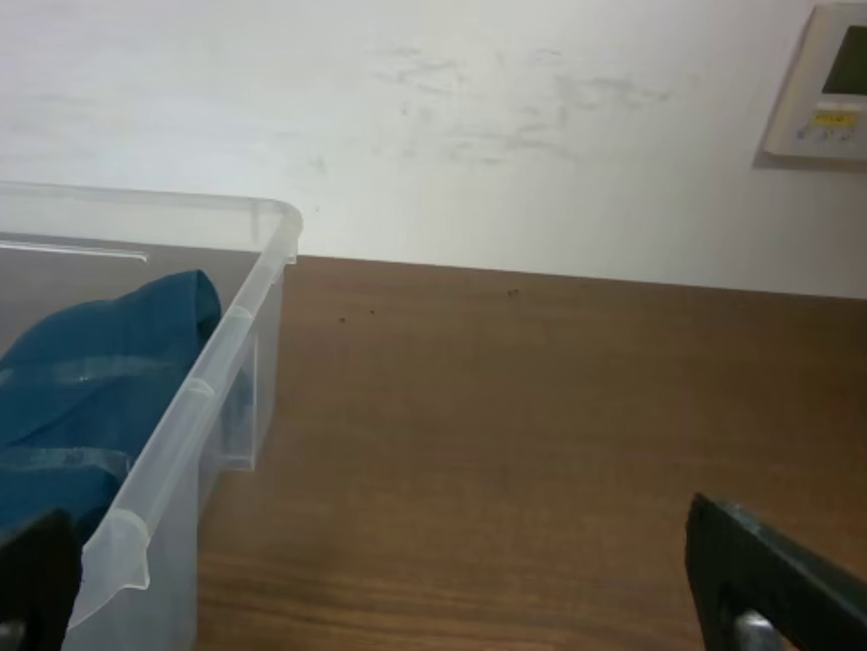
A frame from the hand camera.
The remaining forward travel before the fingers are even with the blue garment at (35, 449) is 0.13 m.
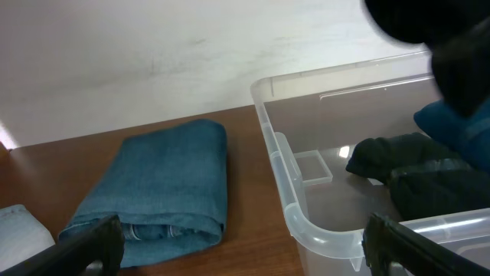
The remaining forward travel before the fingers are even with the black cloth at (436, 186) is 0.14 m.
